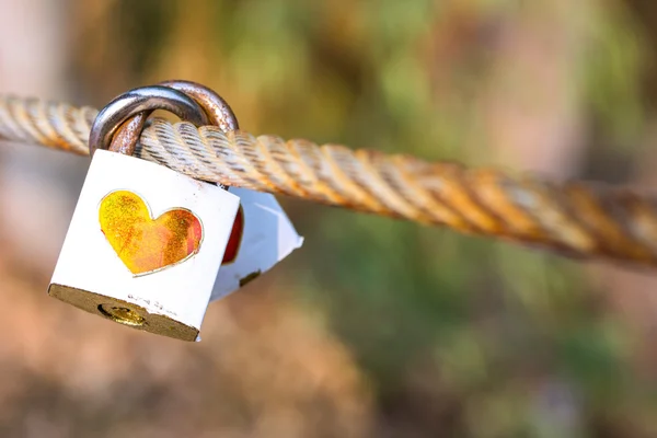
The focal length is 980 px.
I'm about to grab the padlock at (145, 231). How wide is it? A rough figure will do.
around 38 millimeters
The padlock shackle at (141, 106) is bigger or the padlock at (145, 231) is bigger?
the padlock
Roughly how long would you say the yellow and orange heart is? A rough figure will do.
around 25 millimeters
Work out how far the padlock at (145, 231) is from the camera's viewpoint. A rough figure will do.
around 232 millimeters
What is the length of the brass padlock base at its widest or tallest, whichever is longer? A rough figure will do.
around 38 millimeters
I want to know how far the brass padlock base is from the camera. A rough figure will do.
around 244 millimeters
